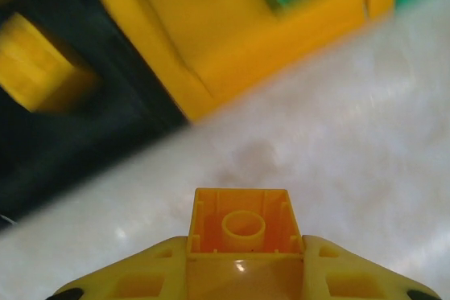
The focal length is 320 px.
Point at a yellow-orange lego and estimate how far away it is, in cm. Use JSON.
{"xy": [245, 223], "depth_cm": 9.6}
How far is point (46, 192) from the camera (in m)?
0.161
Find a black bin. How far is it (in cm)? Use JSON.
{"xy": [78, 147], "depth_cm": 15.1}
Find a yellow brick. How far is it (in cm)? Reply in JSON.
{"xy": [33, 66], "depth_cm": 15.3}
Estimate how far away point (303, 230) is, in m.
0.192
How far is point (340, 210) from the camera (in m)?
0.192
